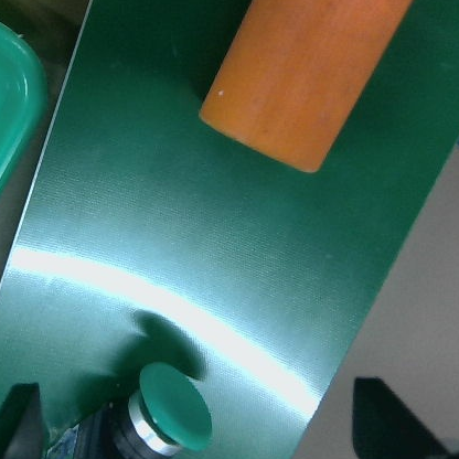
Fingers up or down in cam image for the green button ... Down
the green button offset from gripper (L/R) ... 0.3 cm to the left
